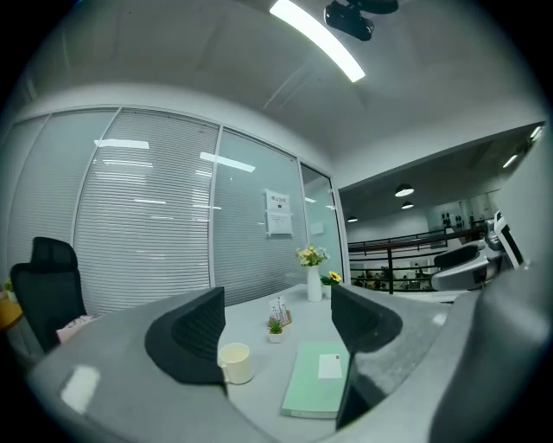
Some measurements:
How far back from the lens is point (270, 331)?
[1] 0.399 metres
[2] 0.563 metres
[3] 0.793 metres
[4] 0.283 metres
1
I'd like the distance from the camera to point (171, 279).
[1] 0.681 metres
[2] 0.214 metres
[3] 0.382 metres
1
What's the distance between point (270, 331) and point (277, 202)?
[1] 2.443 metres
[2] 1.127 metres
2
Compute the norm of the vector from point (176, 199) to point (277, 238).
[1] 0.559 metres
[2] 0.926 metres
2
Now determine: point (277, 309) or point (277, 202), which is farther from the camera?
[1] point (277, 202)
[2] point (277, 309)
1
What depth does the camera see point (328, 228) at?
[1] 0.262 metres
[2] 0.513 metres
[3] 1.963 metres
[4] 1.003 metres
3
